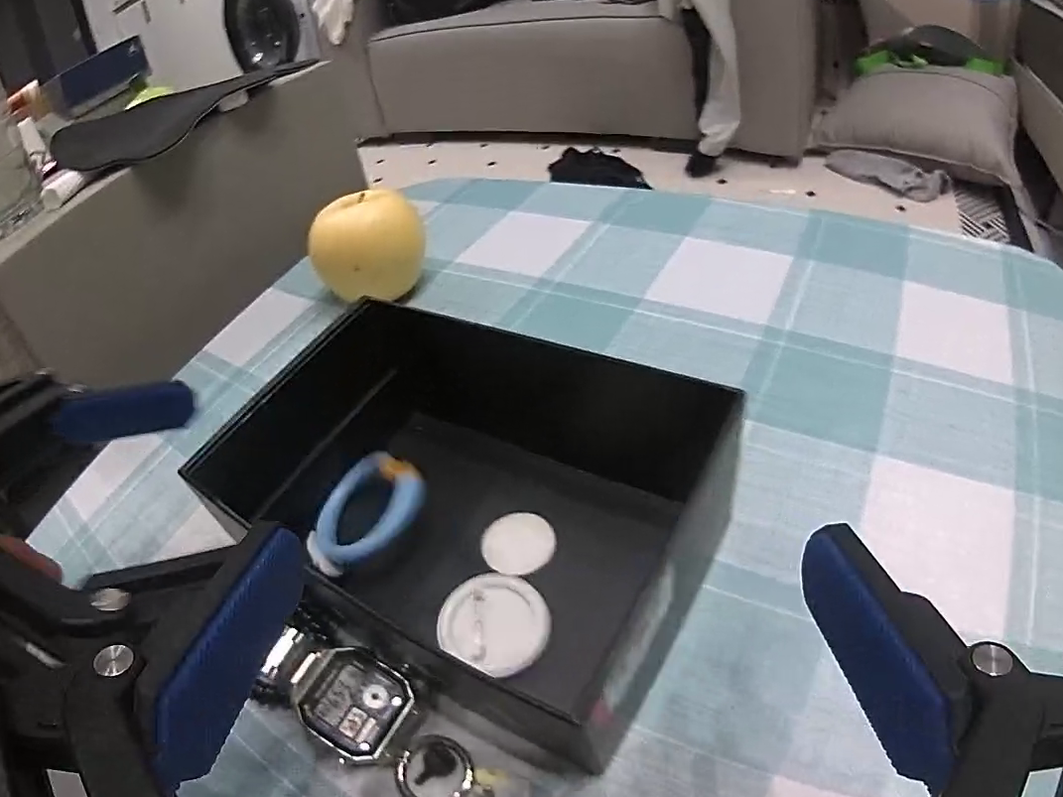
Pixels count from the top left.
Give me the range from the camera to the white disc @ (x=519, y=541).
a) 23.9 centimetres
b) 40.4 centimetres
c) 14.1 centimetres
a) 23.9 centimetres

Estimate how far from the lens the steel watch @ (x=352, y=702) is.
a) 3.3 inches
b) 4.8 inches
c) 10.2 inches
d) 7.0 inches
d) 7.0 inches

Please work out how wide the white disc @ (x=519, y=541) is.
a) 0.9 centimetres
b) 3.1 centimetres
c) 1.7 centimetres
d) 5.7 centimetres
b) 3.1 centimetres

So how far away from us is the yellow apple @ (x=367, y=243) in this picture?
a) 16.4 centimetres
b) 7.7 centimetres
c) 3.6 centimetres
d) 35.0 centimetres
d) 35.0 centimetres

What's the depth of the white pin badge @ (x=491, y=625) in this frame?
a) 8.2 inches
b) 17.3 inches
a) 8.2 inches

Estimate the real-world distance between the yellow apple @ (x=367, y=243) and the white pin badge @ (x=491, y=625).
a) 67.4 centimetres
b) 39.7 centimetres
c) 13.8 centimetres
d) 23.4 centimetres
d) 23.4 centimetres

